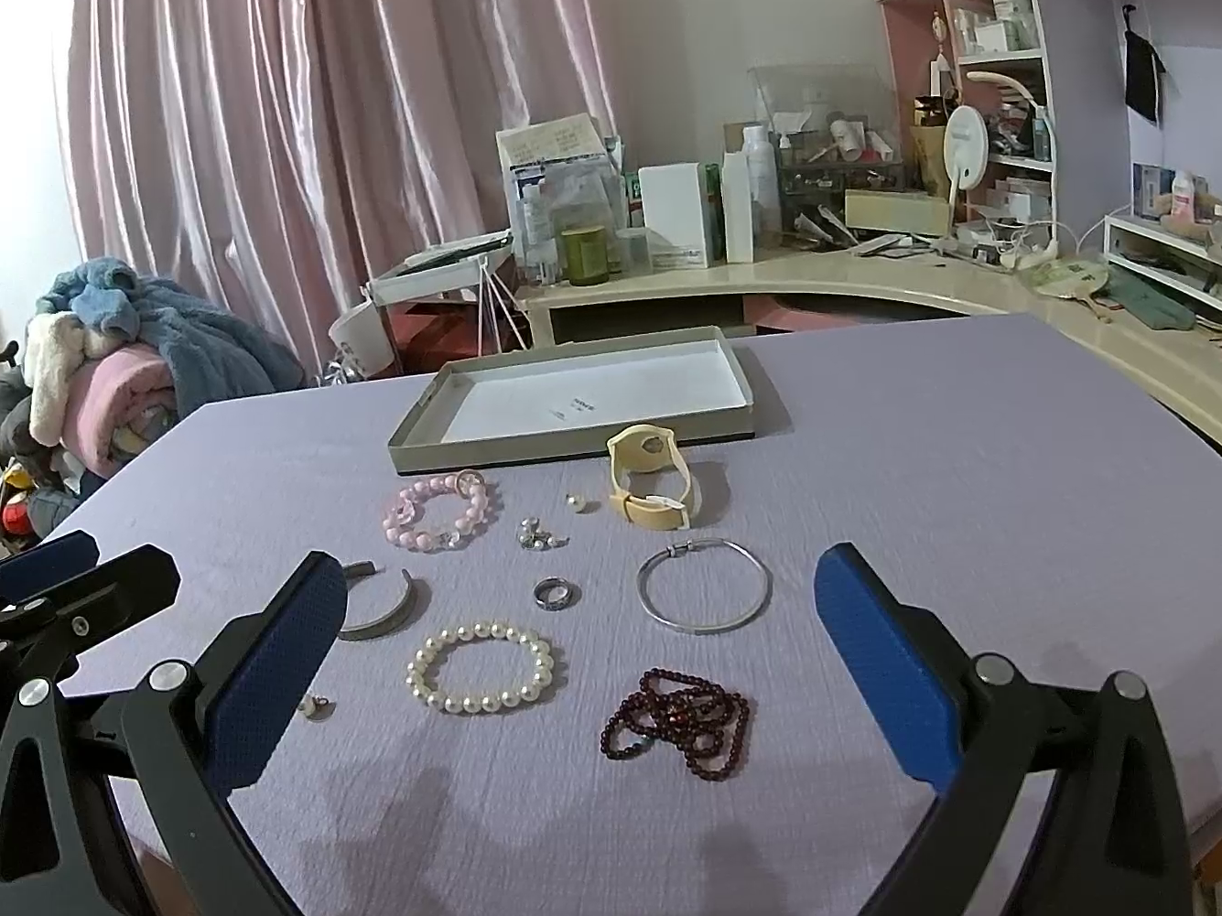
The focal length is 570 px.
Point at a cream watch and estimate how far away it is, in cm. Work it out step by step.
Position in the image: (646, 447)
Opposite edges: (611, 479), (691, 476)
Span in the image = sqrt((691 - 611)^2 + (479 - 476)^2) = 80 px
Real span: about 5.7 cm
Distance = focal length * real span / span in the image = 570 * 5.7 / 80 = 40.6 cm
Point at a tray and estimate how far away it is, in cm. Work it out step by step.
Position in the image: (535, 405)
Opposite edges: (401, 421), (745, 379)
Span in the image = sqrt((745 - 401)^2 + (421 - 379)^2) = 347 px
Real span: about 31.9 cm
Distance = focal length * real span / span in the image = 570 * 31.9 / 347 = 52.4 cm
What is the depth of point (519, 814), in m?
0.183
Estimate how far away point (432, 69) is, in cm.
106.9
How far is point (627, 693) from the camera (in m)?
0.235
